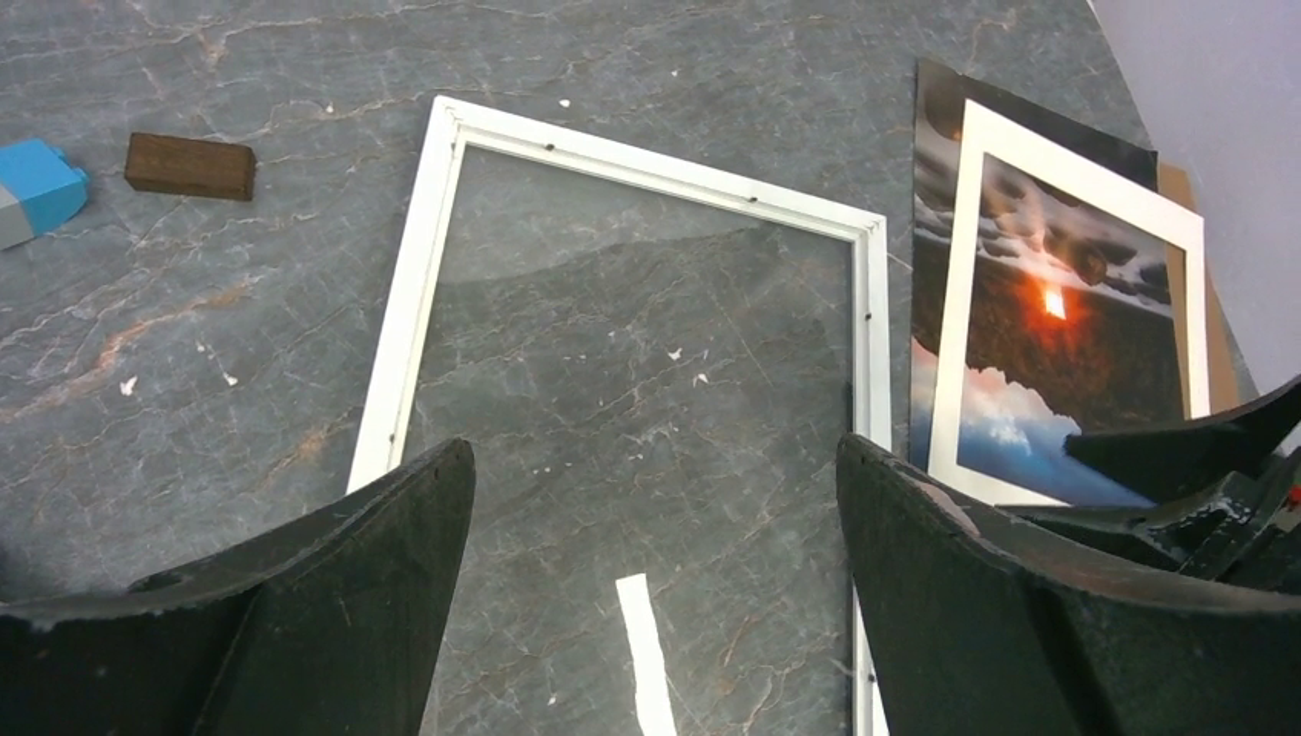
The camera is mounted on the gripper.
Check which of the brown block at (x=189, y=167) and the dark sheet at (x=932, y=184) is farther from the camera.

The dark sheet.

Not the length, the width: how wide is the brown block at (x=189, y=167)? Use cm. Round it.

Roughly 3cm.

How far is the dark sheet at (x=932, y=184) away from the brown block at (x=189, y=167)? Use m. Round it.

Roughly 0.55m.

